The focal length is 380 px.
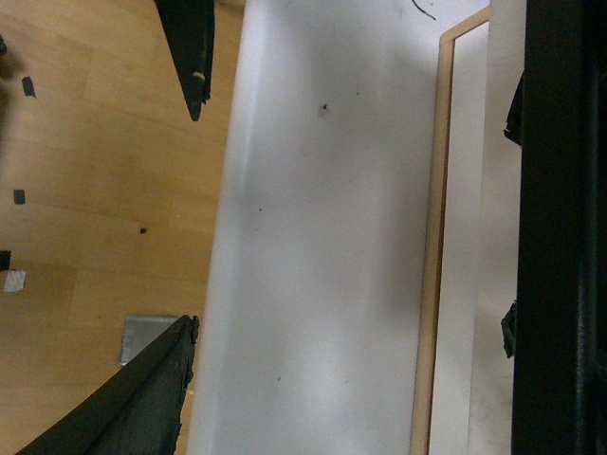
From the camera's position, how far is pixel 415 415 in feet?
0.899

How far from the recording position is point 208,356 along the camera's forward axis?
0.207 metres

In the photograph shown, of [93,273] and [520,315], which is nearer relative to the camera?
[520,315]

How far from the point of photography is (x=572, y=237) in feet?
0.254

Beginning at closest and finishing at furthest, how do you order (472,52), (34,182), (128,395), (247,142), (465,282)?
(128,395) < (247,142) < (465,282) < (472,52) < (34,182)

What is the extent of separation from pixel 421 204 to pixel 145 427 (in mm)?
259

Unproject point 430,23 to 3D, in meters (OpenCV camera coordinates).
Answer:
(0.106, -0.176, 0.316)

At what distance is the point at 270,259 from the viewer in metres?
0.228

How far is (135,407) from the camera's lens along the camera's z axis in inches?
2.84

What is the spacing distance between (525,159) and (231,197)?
0.161 metres

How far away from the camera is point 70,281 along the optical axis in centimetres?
83.9

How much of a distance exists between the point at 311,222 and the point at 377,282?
0.222 feet

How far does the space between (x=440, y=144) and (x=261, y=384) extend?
223mm

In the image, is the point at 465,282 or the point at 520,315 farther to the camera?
the point at 465,282

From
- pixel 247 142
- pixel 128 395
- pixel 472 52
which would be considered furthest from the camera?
pixel 472 52

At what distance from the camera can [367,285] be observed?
0.866ft

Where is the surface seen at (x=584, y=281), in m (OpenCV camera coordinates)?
(0.057, 0.010, 0.075)

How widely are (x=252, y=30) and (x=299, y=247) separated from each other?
0.141 meters

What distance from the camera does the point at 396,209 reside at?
0.923 ft

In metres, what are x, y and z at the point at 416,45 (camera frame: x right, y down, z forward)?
(0.092, -0.153, 0.306)

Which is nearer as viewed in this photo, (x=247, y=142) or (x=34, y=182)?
(x=247, y=142)

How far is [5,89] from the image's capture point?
2.638 ft
